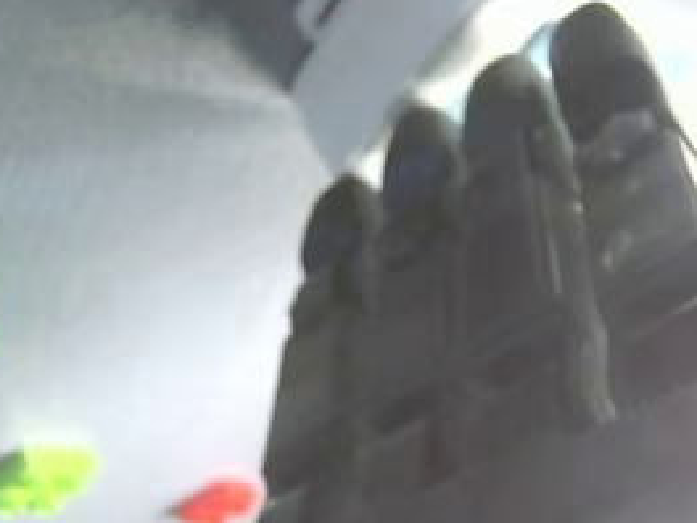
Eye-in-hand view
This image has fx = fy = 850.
**Question:** Can you tell how much farther the camera is from pixel [162, 196] than from pixel [106, 3]? In mm, please. Roughly is fine. Leave out the unit.
**Answer:** 55

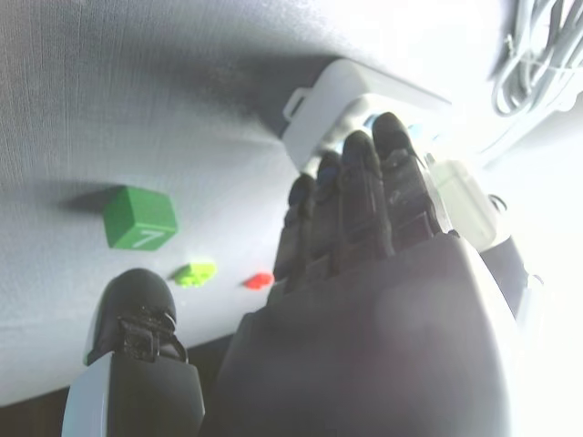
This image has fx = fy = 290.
**Question:** Can you tell how much farther the camera is from pixel [536, 107] than from pixel [338, 76]? In mm, please. Roughly is fine. Leave out the unit.
**Answer:** 72

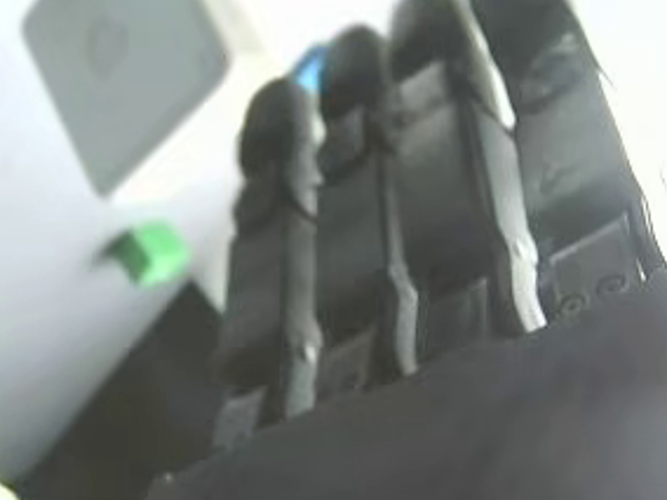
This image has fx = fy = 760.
**Question:** Can you tell how much farther the camera is from pixel [27, 449] than from pixel [193, 224]? In mm, please. Roughly is fine. Leave out the unit.
**Answer:** 169

